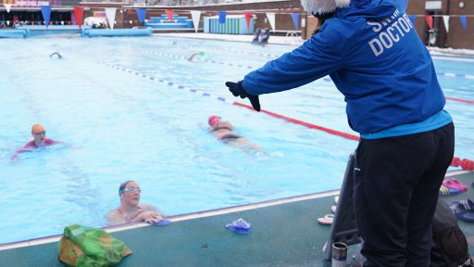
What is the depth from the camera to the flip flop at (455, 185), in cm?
466.0
